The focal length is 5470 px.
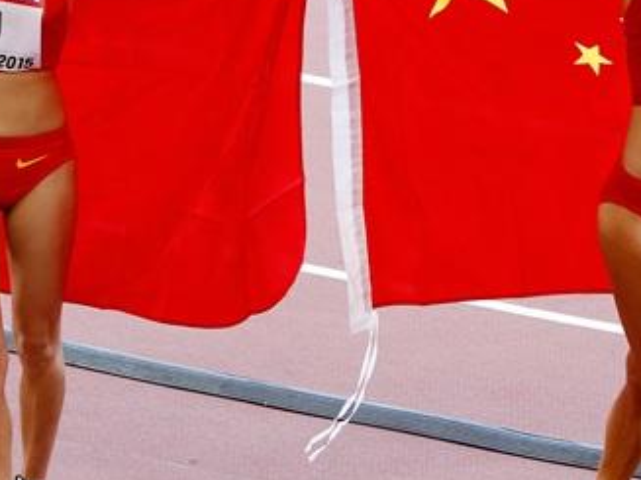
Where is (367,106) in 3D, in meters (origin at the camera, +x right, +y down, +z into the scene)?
(0.14, -0.41, 16.72)

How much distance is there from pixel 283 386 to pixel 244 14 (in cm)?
257

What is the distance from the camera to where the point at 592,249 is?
1703 centimetres

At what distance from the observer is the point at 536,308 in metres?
20.3

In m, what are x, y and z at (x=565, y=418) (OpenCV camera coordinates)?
(0.83, 0.60, 18.42)

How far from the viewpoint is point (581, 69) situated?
1687 centimetres

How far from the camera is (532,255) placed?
56.1 ft

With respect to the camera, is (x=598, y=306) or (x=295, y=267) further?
(x=598, y=306)

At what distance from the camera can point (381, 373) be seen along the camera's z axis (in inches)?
751

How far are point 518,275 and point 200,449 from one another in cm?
137

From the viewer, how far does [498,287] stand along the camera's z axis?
17.2 m

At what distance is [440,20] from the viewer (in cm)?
1666

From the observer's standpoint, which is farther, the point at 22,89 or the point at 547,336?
the point at 547,336

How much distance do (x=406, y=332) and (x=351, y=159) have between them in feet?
10.8

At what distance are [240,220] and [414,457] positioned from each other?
1.37m

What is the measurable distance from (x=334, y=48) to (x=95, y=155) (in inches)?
38.5

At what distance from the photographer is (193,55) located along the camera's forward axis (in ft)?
54.9

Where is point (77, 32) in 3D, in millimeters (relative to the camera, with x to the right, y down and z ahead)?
(-748, -640, 16842)

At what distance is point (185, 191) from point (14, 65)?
1.59m

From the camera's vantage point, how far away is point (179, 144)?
16.9 metres

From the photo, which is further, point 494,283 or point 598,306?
point 598,306
